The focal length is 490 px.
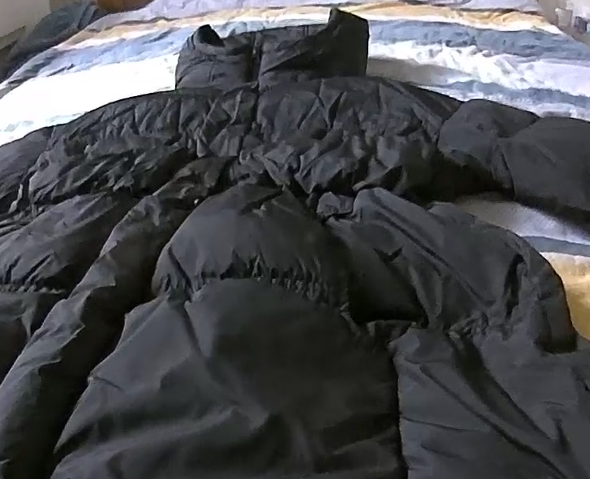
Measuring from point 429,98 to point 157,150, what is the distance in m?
0.32

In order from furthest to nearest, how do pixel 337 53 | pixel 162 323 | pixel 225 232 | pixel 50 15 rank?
pixel 50 15 → pixel 337 53 → pixel 225 232 → pixel 162 323

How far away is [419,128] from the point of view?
1.658 ft

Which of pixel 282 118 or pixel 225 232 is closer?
pixel 225 232

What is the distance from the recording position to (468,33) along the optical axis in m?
1.10

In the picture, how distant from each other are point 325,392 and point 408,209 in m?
0.18

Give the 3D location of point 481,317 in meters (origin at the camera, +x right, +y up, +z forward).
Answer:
(0.117, -0.045, 0.288)

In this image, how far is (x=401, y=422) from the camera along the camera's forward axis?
21.1 centimetres

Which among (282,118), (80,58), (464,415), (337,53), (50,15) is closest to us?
(464,415)

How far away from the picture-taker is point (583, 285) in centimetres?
34.6

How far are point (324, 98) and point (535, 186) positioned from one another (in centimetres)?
27.9

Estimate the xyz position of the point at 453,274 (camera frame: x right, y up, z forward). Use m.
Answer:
(0.105, -0.020, 0.313)

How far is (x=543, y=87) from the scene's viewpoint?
29.57 inches

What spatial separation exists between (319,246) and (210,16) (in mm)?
1391

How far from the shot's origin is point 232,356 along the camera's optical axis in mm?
222

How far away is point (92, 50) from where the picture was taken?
1286 mm

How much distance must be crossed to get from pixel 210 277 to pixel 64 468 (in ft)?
0.48

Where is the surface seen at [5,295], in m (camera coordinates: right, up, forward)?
(-0.208, -0.031, 0.306)

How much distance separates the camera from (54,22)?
1739 mm

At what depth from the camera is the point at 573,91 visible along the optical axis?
0.75 metres

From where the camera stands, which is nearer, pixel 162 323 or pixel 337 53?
pixel 162 323

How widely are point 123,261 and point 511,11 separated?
1562mm
